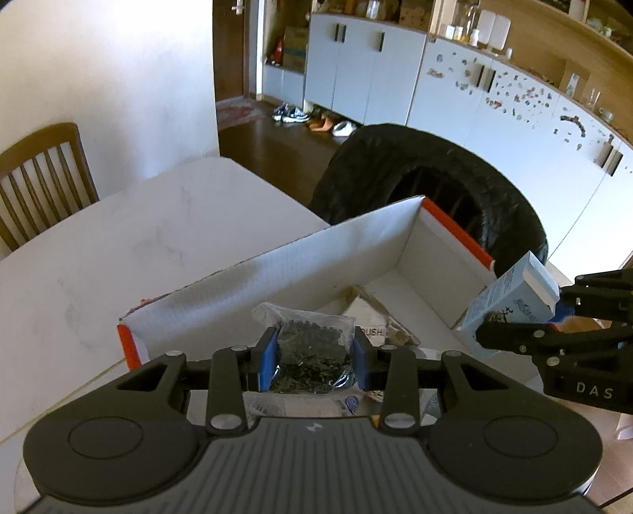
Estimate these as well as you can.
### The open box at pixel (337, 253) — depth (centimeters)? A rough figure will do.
25 cm.

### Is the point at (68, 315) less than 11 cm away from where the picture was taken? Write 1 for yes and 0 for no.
0

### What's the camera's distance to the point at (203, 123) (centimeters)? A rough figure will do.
107 cm.

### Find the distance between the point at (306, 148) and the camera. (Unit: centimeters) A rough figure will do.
206 cm.

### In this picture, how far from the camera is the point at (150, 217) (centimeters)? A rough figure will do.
38 cm.

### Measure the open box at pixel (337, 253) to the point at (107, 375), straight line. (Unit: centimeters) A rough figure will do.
26 cm.

